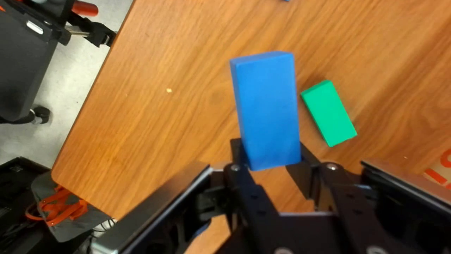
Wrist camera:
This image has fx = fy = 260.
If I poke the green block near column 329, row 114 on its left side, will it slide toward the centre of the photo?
no
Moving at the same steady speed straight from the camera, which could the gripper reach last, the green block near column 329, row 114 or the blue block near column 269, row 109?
the green block
